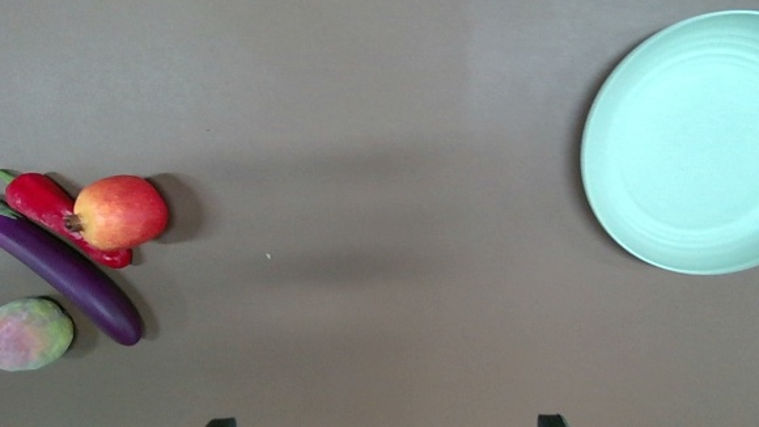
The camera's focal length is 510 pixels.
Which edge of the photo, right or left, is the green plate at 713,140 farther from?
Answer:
left
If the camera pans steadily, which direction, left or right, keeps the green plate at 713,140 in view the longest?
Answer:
right
